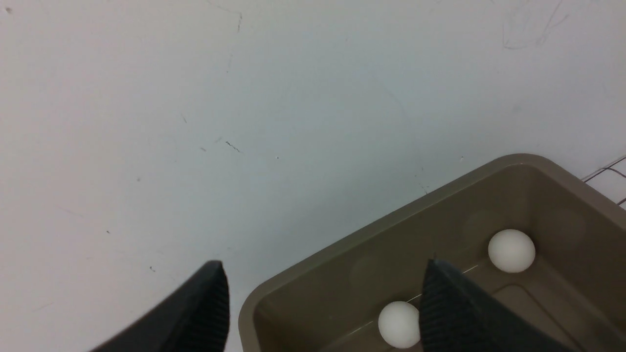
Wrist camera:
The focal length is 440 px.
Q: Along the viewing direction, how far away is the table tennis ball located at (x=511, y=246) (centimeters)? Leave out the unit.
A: 41.4
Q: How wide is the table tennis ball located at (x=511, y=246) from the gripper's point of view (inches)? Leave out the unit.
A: 1.7
